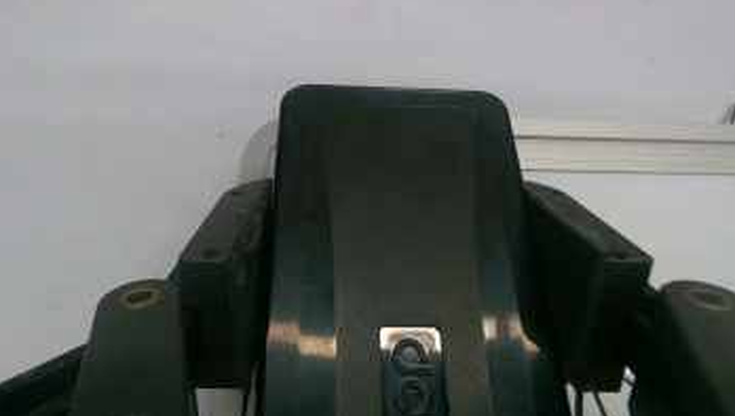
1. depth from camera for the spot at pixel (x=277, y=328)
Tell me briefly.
It's roughly 7.2 centimetres from the lens.
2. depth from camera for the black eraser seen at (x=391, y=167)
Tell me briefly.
It's roughly 8.6 centimetres from the lens.
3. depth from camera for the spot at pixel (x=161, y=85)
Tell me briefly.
It's roughly 14.8 centimetres from the lens.
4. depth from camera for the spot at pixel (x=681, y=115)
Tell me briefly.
It's roughly 15.9 centimetres from the lens.
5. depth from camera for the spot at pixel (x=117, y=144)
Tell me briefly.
It's roughly 13.5 centimetres from the lens.
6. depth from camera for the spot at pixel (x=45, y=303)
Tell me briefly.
It's roughly 11.0 centimetres from the lens.
